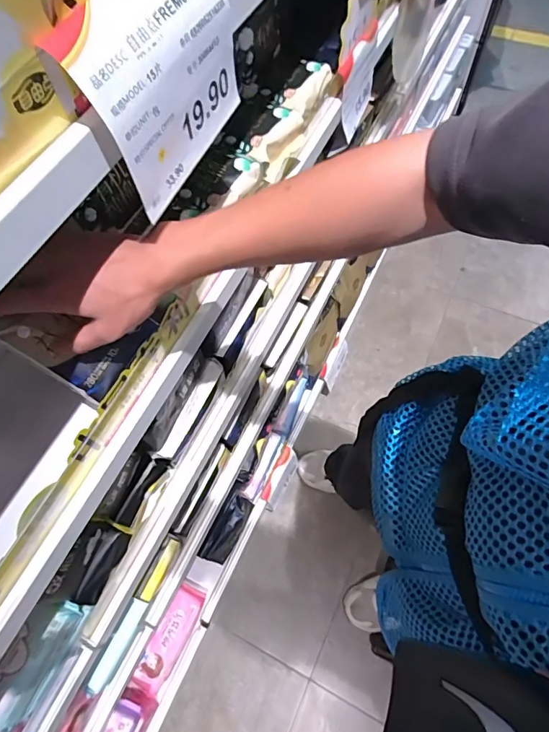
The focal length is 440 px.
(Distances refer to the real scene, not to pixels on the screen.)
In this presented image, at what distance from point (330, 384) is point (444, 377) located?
952 millimetres

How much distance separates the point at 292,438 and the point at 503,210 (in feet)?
3.435

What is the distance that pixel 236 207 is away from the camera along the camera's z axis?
12.09 inches

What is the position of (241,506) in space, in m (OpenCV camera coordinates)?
(-0.077, 0.327, 1.049)

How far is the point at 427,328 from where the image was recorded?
1.592 m

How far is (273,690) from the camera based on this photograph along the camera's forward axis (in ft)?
3.813

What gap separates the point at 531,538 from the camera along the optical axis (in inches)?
10.94

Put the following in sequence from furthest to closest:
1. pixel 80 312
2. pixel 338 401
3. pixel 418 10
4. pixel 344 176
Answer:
pixel 338 401 > pixel 418 10 > pixel 80 312 > pixel 344 176

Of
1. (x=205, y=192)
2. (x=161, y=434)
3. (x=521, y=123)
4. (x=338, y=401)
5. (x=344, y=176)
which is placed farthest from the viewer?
(x=338, y=401)

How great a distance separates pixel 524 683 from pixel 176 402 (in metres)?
0.443

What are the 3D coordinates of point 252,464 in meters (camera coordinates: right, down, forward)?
(-0.049, 0.219, 0.997)

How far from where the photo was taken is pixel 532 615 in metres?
0.262

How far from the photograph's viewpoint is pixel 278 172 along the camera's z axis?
51.5 centimetres

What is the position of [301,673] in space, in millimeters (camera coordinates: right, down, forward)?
(70, 792, 1178)

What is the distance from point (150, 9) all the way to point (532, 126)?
0.219m

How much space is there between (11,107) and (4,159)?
0.024m

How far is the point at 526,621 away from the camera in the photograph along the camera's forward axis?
0.264m

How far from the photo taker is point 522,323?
5.405 ft

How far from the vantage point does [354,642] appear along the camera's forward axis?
1.188 m

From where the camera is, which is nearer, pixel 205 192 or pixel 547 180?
pixel 547 180

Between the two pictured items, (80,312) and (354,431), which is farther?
(354,431)

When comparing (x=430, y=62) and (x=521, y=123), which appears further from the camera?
(x=430, y=62)

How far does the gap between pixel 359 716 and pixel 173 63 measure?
1398 millimetres
